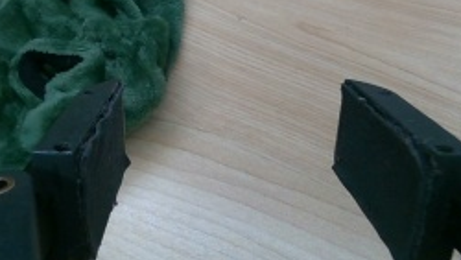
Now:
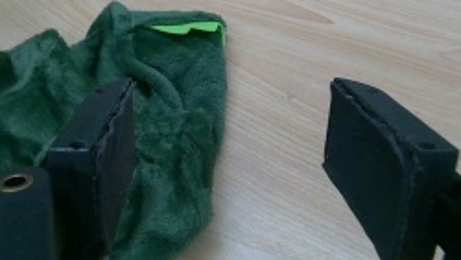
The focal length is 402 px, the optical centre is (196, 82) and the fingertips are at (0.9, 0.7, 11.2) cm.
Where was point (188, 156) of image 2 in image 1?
[145, 46]
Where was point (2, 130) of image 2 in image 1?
out of view
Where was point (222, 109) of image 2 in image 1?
[179, 24]
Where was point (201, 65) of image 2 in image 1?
out of view
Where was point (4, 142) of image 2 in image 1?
out of view
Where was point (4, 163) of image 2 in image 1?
out of view
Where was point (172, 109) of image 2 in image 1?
[133, 19]
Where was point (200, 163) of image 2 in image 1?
[155, 50]
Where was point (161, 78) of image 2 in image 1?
out of view
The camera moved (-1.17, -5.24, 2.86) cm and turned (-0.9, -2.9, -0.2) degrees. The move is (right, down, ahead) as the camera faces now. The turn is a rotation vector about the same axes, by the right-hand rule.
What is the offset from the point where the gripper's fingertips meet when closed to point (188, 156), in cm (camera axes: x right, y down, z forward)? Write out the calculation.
Match in image 1: (145, 46)
Lens distortion: small
Corrected for the turn = (145, 46) rotated by (0.9, 2.9, 0.2) degrees = (166, 40)
Shift in y = 40 - 156 = -116 px
Pixels from centre = 40 - 82 = -42 px
Depth = (focal length * move down - pixels from centre * move ahead) / shift = (402 * (-5.24) - (-42) * 2.86) / (-116) = (-2106.48 - (-120.12)) / (-116) = -1986.36 / (-116) = 17.1 cm
Right of the camera = (x - centre x) * depth / focal length = (188 - 196) * 17.1 / 402 = -0.3 cm
Down from the camera = (y - centre y) * depth / focal length = (156 - 82) * 17.1 / 402 = 3.1 cm
From the fingertips = (right, down, depth) - fingertips = (-0.3, 3.1, 17.1) - (0.9, 0.7, 11.2) = (-1.2, 2.4, 5.9) cm
Would closing now pinch that exact spot? no
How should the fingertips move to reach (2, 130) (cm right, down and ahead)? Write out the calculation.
Match in image 1: out of view, so can't triangulate
Depth ~ 20.3 cm
Right of the camera = (x - centre x) * depth / focal length = (2 - 196) * 20.3 / 402 = -9.8 cm
Down from the camera = (y - centre y) * depth / focal length = (130 - 82) * 20.3 / 402 = 2.4 cm
From the fingertips = (right, down, depth) - fingertips = (-9.8, 2.4, 20.3) - (0.9, 0.7, 11.2) = (-10.7, 1.7, 9.1) cm
Would closing now pinch that exact spot? no
